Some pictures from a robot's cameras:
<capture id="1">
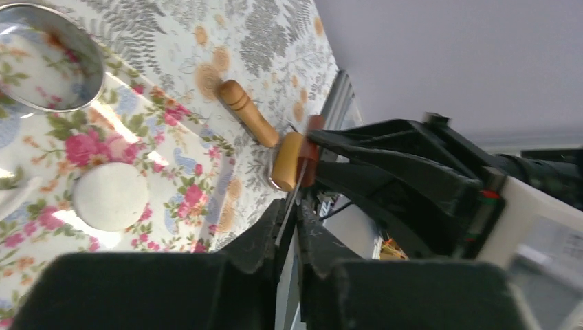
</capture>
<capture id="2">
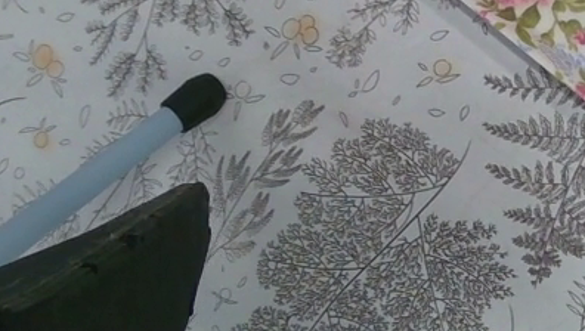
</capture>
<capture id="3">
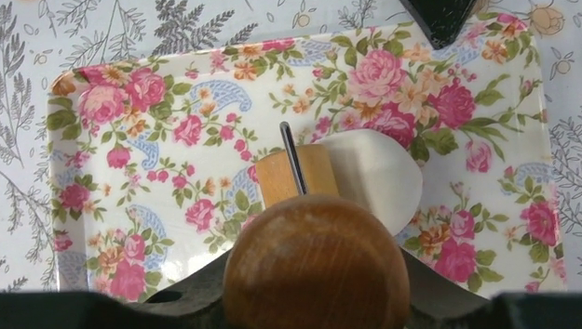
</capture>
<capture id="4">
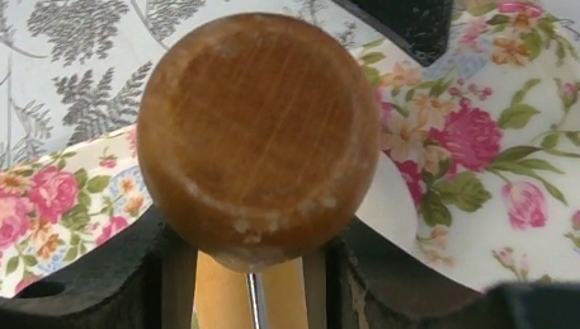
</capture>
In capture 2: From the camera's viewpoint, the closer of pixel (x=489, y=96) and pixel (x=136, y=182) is pixel (x=489, y=96).
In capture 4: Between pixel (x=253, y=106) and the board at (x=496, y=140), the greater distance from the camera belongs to the board at (x=496, y=140).
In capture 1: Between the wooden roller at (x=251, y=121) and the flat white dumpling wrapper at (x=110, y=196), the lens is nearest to the flat white dumpling wrapper.
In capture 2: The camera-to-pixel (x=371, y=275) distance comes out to 28.6 cm.
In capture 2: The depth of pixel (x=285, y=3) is 29.1 cm.
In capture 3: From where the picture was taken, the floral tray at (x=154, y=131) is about 26.5 cm away.
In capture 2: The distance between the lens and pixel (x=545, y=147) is 25.1 cm.
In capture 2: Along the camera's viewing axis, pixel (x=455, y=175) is 26.7 cm out.
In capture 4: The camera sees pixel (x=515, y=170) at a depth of 22.7 cm.
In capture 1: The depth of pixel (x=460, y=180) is 15.1 cm.
